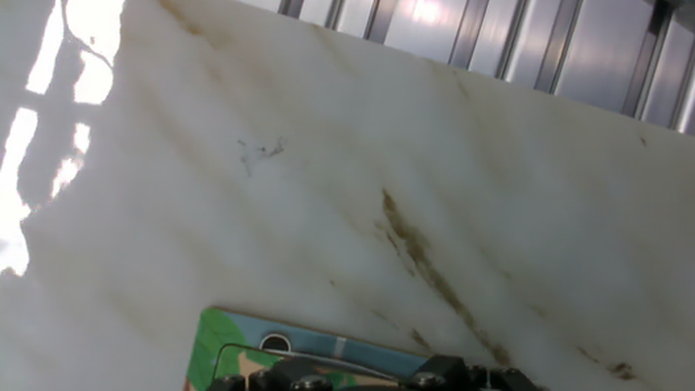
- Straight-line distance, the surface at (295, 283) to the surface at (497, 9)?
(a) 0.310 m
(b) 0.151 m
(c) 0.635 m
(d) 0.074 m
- b
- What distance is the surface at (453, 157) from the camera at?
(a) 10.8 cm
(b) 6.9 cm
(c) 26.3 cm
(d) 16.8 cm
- c
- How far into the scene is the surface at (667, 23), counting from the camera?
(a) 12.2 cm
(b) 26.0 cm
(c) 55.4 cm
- b
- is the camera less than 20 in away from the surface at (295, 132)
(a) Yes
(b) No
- a
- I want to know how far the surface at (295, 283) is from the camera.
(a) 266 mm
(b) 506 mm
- a
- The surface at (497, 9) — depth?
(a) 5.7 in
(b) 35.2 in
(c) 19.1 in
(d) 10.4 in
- d
